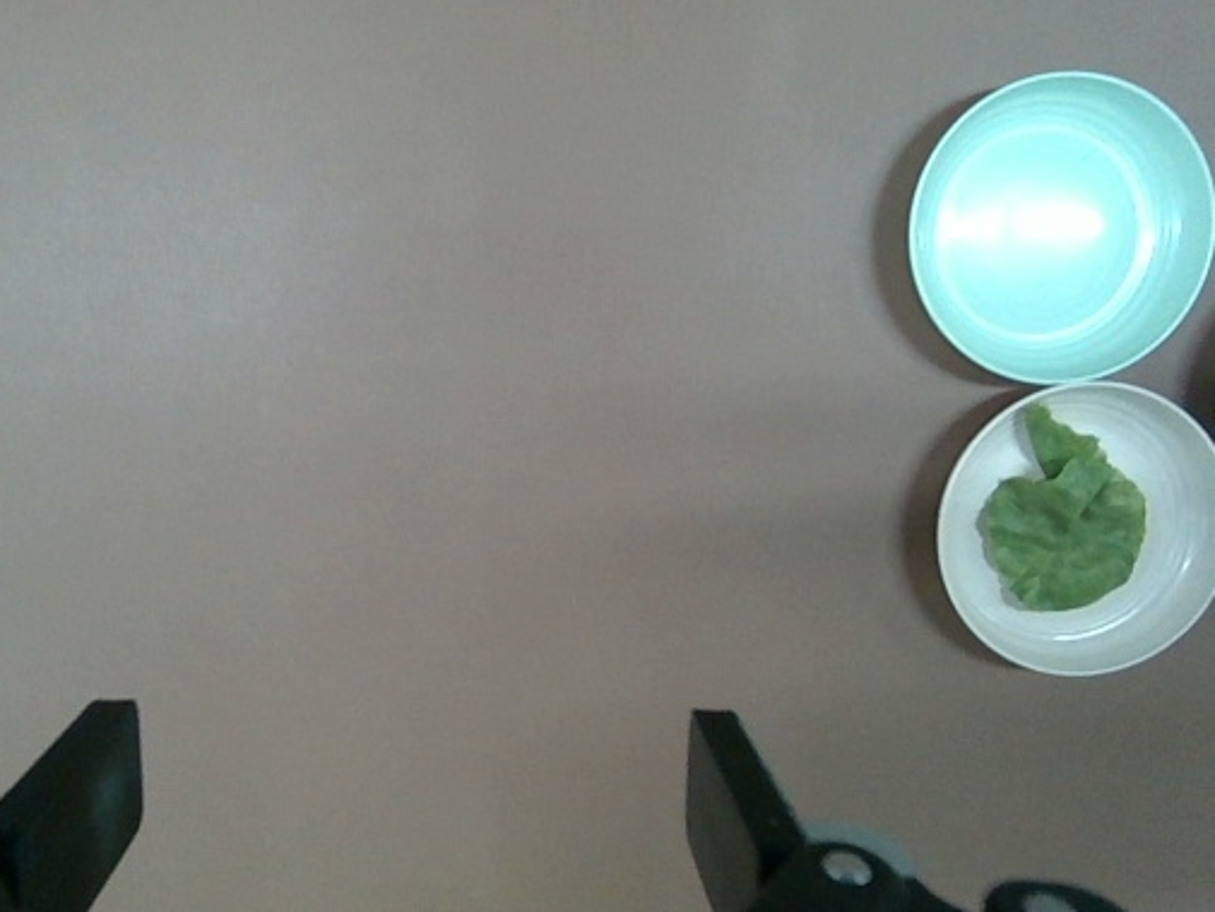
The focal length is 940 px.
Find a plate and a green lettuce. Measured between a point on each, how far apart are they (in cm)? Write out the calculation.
Plate: pixel (1062, 210), depth ≈ 61.0 cm
Green lettuce: pixel (1062, 535), depth ≈ 62.5 cm
Offset across the image ≈ 21.7 cm
Depth offset = 62.5 - 61.0 = 1.5 cm
Total distance = √(offset across the image² + depth offset²) = √(21.7² + 1.5²) = 21.8 cm
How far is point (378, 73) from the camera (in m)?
0.61
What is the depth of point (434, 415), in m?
0.63
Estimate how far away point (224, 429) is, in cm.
62.9
